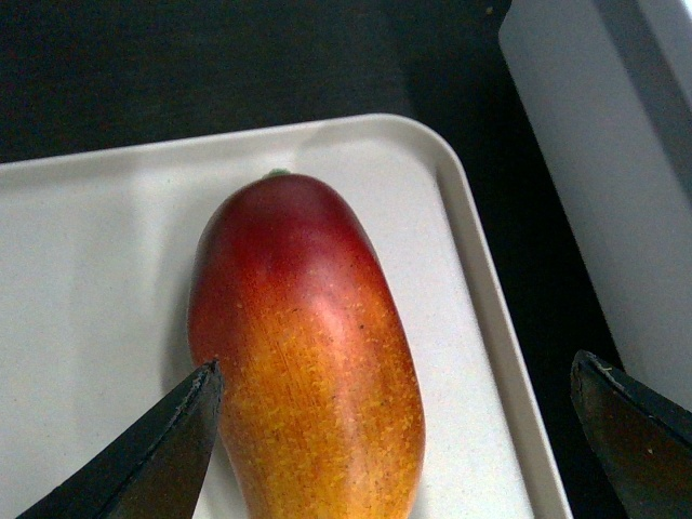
By how much, and which way, is the mango at x=308, y=358 off to the side of the gripper? No need to be exact. left 20 mm
How far forward until the jaws are level with the mango at x=308, y=358? No need to be exact. 5 mm
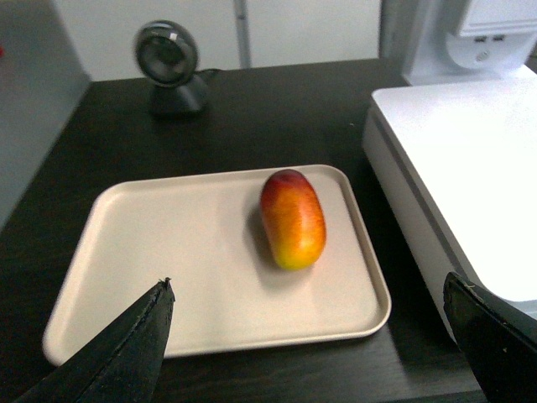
How far forward until the jaws are level with the mango? No need to be exact. 189 mm
